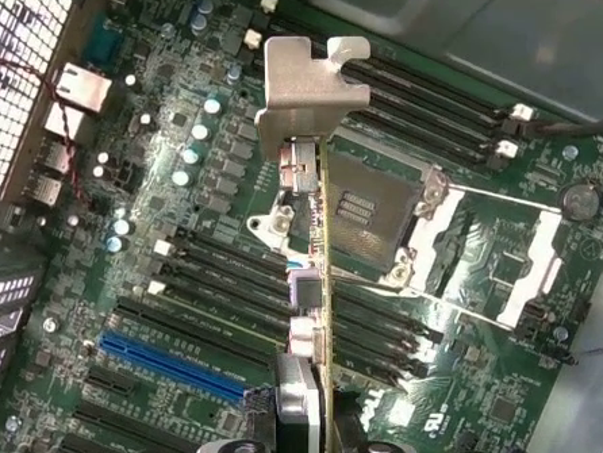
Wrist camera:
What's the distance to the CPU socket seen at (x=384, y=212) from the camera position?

The depth of the CPU socket seen at (x=384, y=212) is 29.1cm.

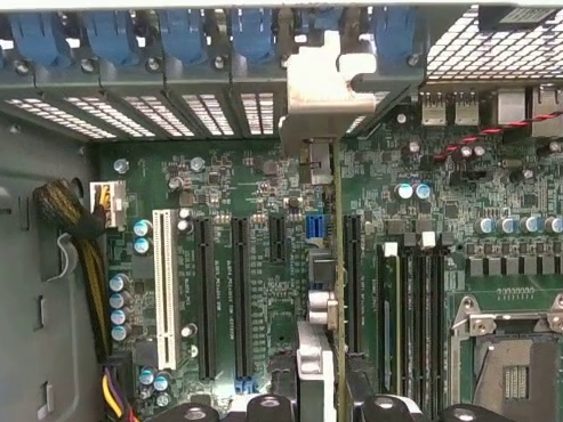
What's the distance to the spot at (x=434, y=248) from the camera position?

The depth of the spot at (x=434, y=248) is 24.1cm.

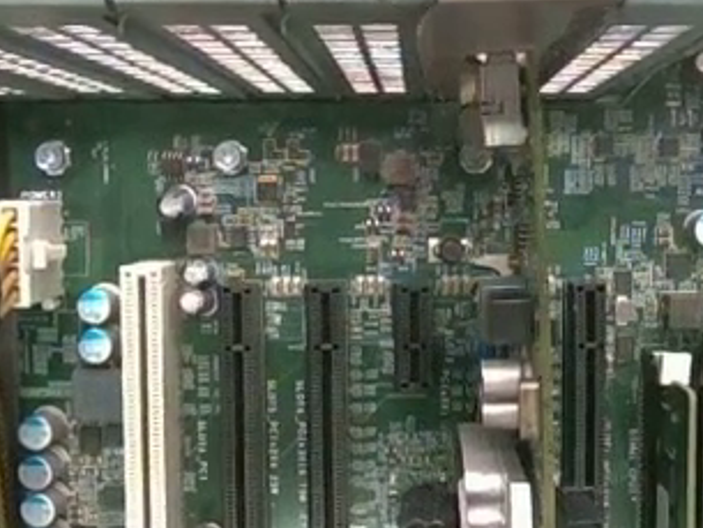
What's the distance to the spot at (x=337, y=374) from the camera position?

The depth of the spot at (x=337, y=374) is 22.0cm.

